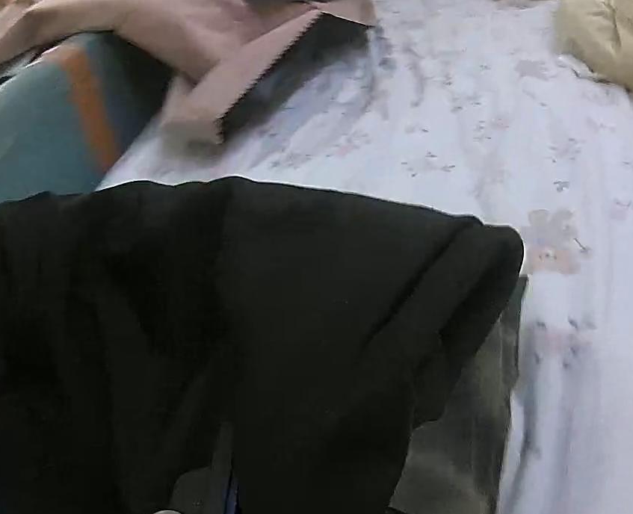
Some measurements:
The depth of the point at (394, 113) is fifty-four centimetres.
The estimated distance from the point at (474, 143) to the point at (62, 31) is sixty centimetres.
distance from the point at (200, 21) to the point at (36, 493) is roughly sixty centimetres
From where the picture was taken, the point at (36, 493) is about thirteen centimetres away.
